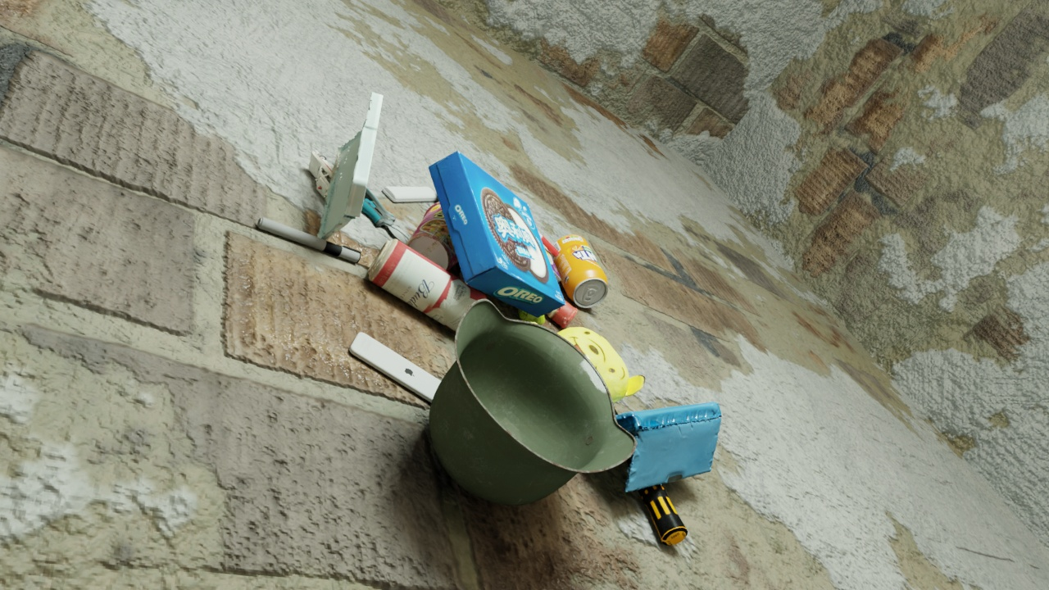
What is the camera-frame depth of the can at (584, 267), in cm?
141.6
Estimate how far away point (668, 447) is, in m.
0.972
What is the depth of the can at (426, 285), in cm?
102.8
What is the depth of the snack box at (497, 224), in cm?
112.1
